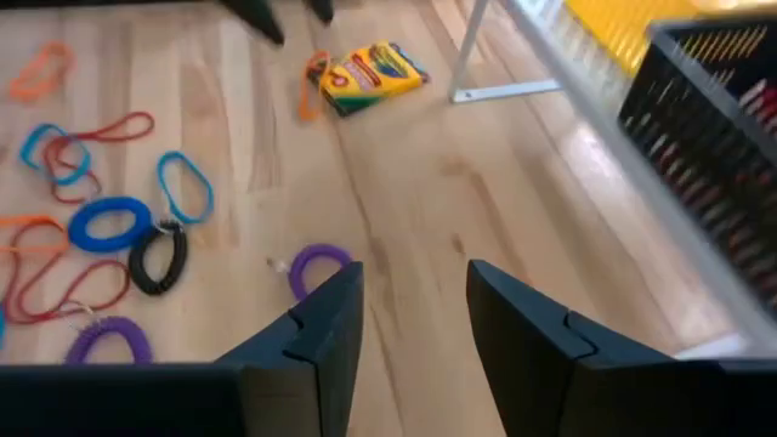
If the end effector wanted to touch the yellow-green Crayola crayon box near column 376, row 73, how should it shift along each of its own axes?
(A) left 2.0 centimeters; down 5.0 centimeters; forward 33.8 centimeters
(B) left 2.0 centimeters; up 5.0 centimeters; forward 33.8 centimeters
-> (B) left 2.0 centimeters; up 5.0 centimeters; forward 33.8 centimeters
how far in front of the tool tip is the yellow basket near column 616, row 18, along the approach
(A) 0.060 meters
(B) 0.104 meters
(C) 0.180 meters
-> (C) 0.180 meters
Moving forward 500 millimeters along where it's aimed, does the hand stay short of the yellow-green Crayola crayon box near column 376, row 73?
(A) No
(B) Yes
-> (A) No
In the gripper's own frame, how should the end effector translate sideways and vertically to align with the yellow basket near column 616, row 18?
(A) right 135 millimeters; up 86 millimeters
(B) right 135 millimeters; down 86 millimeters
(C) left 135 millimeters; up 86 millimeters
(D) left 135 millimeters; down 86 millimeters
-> (A) right 135 millimeters; up 86 millimeters
